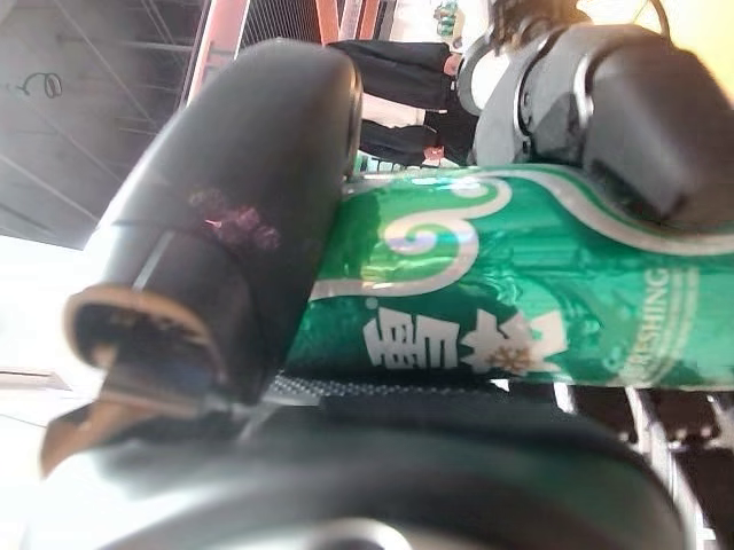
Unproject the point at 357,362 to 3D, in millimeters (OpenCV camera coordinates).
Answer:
(4, 18, 69)

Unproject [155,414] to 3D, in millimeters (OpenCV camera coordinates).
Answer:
(-25, 19, 47)

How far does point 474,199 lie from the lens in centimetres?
6.8

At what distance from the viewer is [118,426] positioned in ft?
0.154

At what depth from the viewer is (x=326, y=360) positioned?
0.069 metres

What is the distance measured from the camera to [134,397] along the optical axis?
0.047 m

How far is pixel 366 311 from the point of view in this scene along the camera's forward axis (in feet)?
0.215

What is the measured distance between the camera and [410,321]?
6.5 centimetres

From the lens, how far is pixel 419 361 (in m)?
0.067

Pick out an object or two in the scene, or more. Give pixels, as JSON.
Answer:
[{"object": "can", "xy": [494, 299]}]

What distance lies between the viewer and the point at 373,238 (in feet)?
0.217
